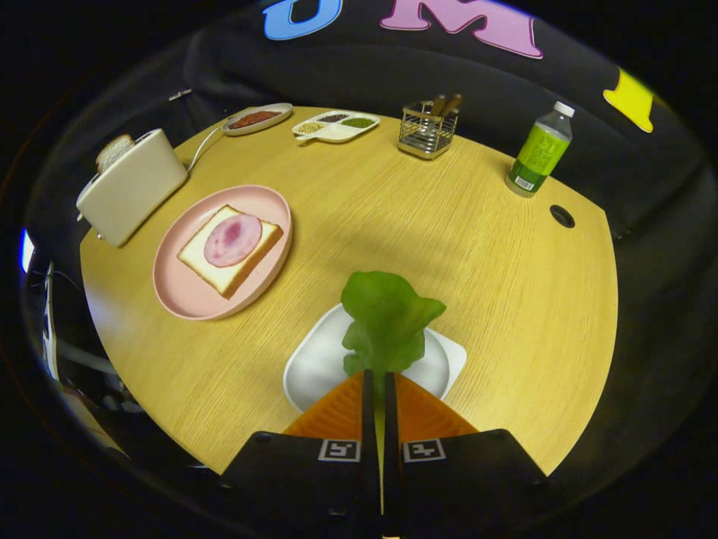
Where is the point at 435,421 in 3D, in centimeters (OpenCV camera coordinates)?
(3.2, 7.6, 8.4)

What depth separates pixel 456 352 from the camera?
0.686ft

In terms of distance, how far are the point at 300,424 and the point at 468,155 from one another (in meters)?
0.51

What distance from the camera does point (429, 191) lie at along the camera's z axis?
334 millimetres

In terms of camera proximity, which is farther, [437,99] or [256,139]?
[256,139]

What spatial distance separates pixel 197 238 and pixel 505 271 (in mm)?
389

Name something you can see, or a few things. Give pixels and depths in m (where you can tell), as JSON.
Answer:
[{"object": "pink plate", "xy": [189, 296], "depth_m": 0.241}, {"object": "ham slice", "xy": [233, 239], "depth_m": 0.257}, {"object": "white tray", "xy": [316, 367], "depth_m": 0.203}, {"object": "toaster", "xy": [132, 187]}, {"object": "leafy greens", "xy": [387, 318]}]

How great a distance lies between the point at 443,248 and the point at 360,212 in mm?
120

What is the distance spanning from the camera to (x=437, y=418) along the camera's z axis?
0.09 m

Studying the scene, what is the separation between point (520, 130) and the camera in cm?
38.0

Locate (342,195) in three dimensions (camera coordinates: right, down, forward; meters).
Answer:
(-0.025, -0.120, 0.335)

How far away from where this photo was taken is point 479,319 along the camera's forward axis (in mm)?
230

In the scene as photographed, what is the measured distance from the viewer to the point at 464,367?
0.670ft

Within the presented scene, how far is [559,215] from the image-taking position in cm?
31.0

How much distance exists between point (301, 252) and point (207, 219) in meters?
0.16

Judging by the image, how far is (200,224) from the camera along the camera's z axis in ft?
0.96

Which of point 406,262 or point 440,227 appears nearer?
point 406,262

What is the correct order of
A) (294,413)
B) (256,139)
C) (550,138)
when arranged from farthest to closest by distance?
(256,139), (550,138), (294,413)
